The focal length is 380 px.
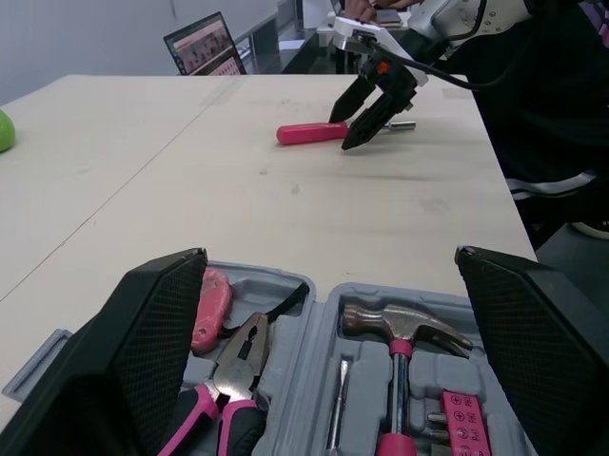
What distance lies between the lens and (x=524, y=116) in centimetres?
82.2

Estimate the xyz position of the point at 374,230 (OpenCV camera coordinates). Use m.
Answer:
(0.058, 0.001, 0.314)

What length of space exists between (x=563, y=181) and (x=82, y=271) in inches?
36.89

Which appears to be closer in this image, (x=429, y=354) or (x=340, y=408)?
(x=340, y=408)

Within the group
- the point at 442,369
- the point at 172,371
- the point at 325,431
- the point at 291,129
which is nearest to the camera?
the point at 172,371

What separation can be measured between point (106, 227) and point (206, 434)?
233 millimetres

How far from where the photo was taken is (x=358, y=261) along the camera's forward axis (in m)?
0.28

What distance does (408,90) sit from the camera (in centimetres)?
38.9

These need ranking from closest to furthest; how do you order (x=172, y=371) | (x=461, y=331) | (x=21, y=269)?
(x=172, y=371), (x=461, y=331), (x=21, y=269)

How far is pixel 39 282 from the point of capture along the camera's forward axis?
288mm

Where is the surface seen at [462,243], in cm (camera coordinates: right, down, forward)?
(12.6, 1.2, 29.6)

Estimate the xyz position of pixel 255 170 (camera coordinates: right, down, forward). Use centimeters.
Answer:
(-5.4, -6.4, 40.6)

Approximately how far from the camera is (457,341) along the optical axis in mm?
210

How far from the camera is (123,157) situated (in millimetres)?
454

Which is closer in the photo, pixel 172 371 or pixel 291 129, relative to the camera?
pixel 172 371

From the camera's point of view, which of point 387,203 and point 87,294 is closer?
point 87,294

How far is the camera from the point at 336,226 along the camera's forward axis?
32.1 cm

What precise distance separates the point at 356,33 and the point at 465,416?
1.113 feet

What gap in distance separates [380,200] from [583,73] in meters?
0.72

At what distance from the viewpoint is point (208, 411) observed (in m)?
0.18

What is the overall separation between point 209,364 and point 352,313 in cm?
8.8

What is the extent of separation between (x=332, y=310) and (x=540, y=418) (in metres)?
0.16

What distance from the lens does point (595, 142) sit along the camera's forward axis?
78.2cm
